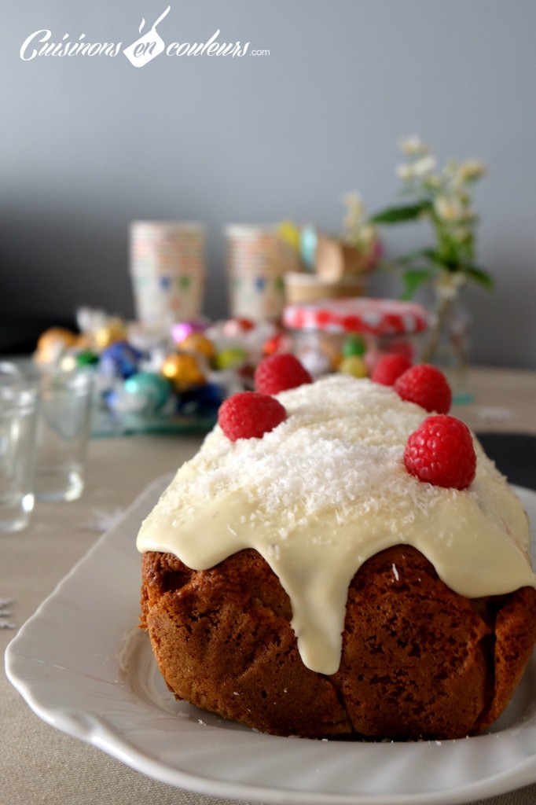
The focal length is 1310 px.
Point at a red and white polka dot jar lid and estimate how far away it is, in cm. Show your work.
Pixel: (358, 316)
Endpoints: (284, 314), (427, 317)
Size in the image = √((427 − 284)² + (317 − 314)²) = 143 px
Physical size ≈ 7.7 cm
Distance from the camera = focal length × physical size ÷ size in the image = 1310 × 7.7 ÷ 143 = 70.5 cm
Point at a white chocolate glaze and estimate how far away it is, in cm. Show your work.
Pixel: (336, 507)
Endpoints: (163, 494), (526, 527)
Size in the image = √((526 − 163)² + (527 − 494)²) = 364 px
Physical size ≈ 11.5 cm
Distance from the camera = focal length × physical size ÷ size in the image = 1310 × 11.5 ÷ 364 = 41.4 cm
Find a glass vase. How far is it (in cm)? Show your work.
Pixel: (449, 336)
Endpoints: (446, 275), (455, 402)
Size in the image = √((455 − 446)² + (402 − 275)²) = 127 px
Physical size ≈ 7.7 cm
Distance from the camera = focal length × physical size ÷ size in the image = 1310 × 7.7 ÷ 127 = 79.4 cm
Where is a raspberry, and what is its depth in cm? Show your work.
Pixel: (442, 453)
Endpoints: (420, 425), (468, 485)
Size in the image = √((468 − 420)² + (485 − 425)²) = 77 px
Physical size ≈ 2.5 cm
Distance from the camera = focal length × physical size ÷ size in the image = 1310 × 2.5 ÷ 77 = 42.5 cm
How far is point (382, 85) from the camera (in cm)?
85.4
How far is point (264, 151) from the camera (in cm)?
92.2
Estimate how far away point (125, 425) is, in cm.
66.1
